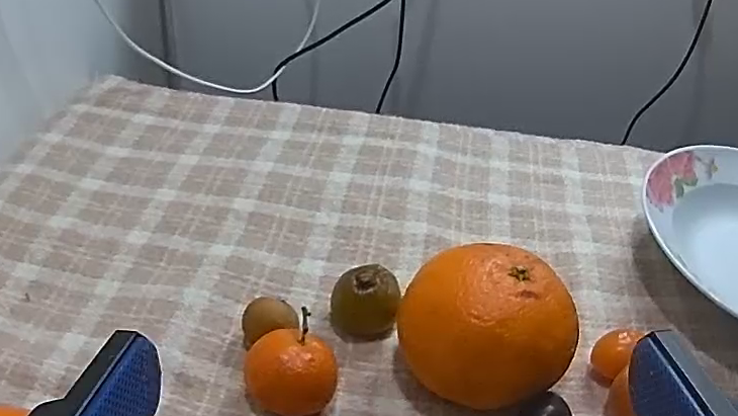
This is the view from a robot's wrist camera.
Input: In this gripper camera view, is the large orange at [488, 339] narrow enough to fit between fingers that open to 4 inches? Write 1 for yes and 0 for no.
Output: 1
Input: The mandarin is the target. Which way does the large orange at [488, 339] have to move in the image to reach it, right or left?
Output: Left.
